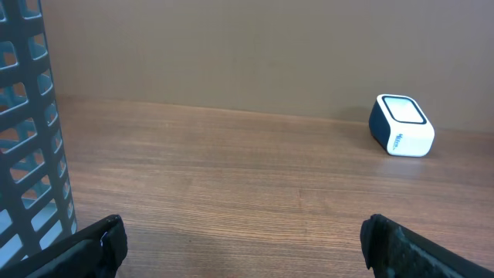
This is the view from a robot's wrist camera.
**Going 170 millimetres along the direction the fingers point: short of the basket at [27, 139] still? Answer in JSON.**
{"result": false}

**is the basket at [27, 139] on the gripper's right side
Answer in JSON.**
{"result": false}

